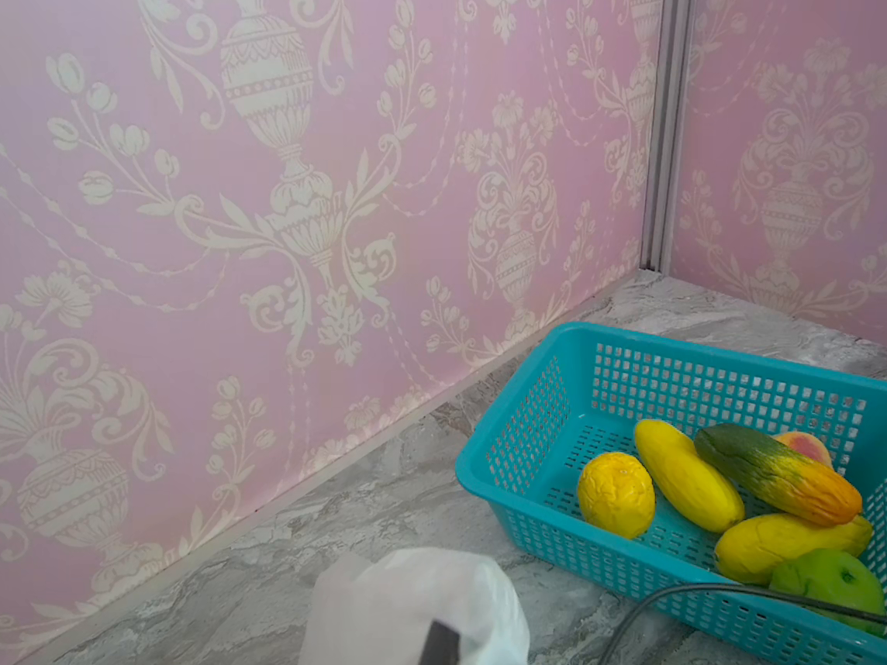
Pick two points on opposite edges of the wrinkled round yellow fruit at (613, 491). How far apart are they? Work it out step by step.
Actual size ≈ 7.1 cm
Edges: (579, 480), (654, 505)
Size in the image = √((654 − 579)² + (505 − 480)²) = 79 px
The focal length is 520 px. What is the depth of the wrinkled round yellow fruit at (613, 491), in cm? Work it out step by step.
Distance from the camera = focal length × actual size ÷ size in the image = 520 × 7.1 ÷ 79 = 46.7 cm
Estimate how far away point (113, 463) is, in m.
0.497
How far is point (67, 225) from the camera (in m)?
0.414
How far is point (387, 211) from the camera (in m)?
0.598
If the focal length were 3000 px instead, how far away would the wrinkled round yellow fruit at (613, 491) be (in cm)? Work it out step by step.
Distance from the camera = focal length × actual size ÷ size in the image = 3000 × 7.1 ÷ 79 = 269.6 cm
